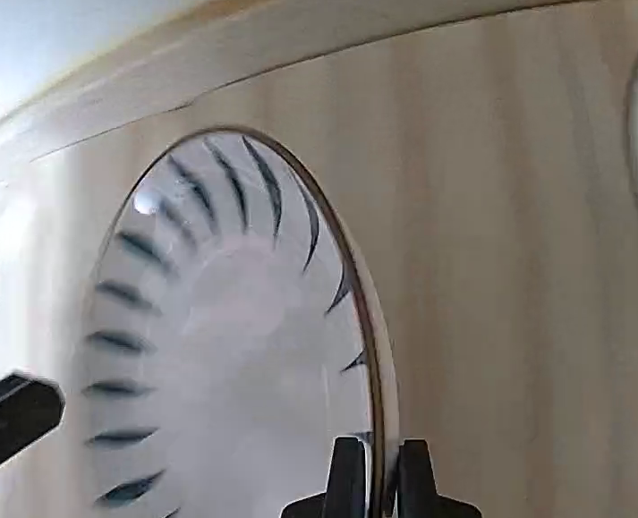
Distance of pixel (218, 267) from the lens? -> 0.191 meters.
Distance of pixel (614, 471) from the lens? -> 0.149 meters.
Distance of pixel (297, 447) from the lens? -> 0.167 meters.
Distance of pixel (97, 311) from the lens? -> 0.214 meters.
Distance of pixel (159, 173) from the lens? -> 0.194 meters.
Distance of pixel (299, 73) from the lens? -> 0.235 meters.
